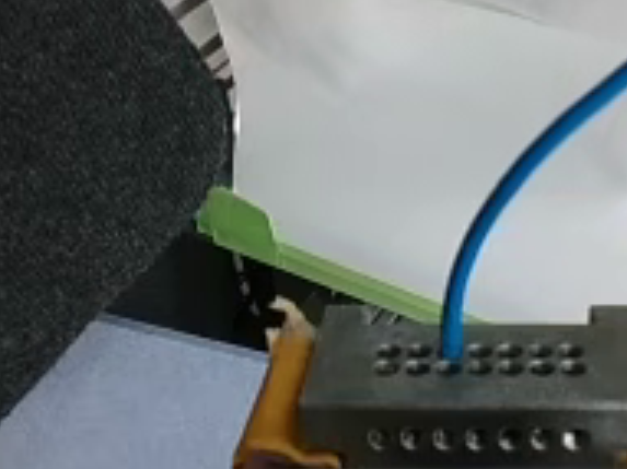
i need the depth for pixel (306, 132)
Roughly is fine. roughly 51 cm
i need the depth for pixel (434, 286)
Roughly is fine. roughly 51 cm
i need the depth for pixel (264, 34)
Roughly is fine. roughly 49 cm
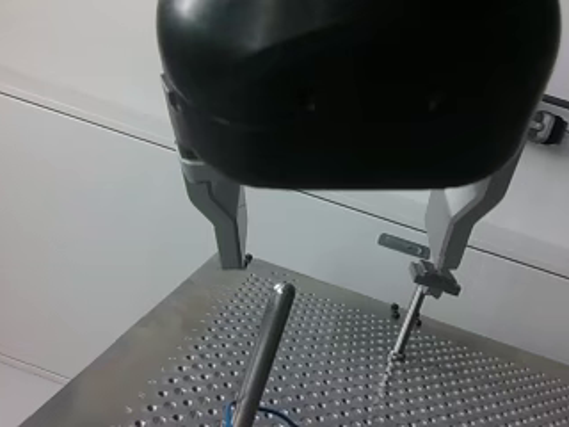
i need the depth for pixel (283, 223)
Roughly is fine. roughly 120 cm
i need the depth for pixel (555, 91)
Roughly is fine. roughly 126 cm
i need the depth for pixel (56, 173)
Roughly is fine. roughly 129 cm
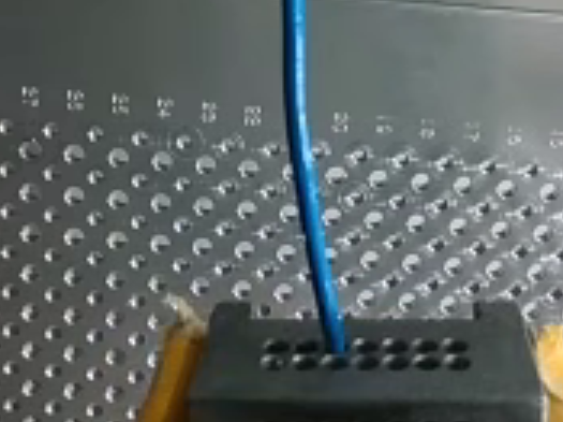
i need the depth for pixel (474, 178)
Roughly is fine. roughly 44 cm
i need the depth for pixel (464, 43)
Roughly is fine. roughly 43 cm
i need the depth for pixel (24, 317)
Roughly is fine. roughly 48 cm
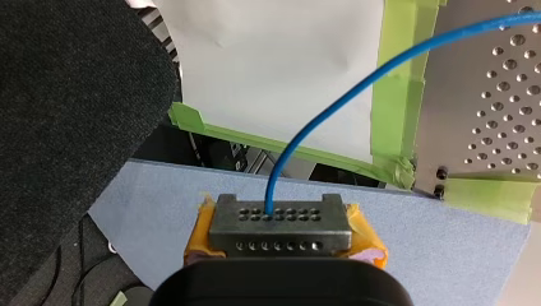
i need the depth for pixel (308, 74)
Roughly is fine. roughly 38 cm
i need the depth for pixel (424, 217)
Roughly is fine. roughly 45 cm
i need the depth for pixel (98, 235)
Roughly is fine. roughly 72 cm
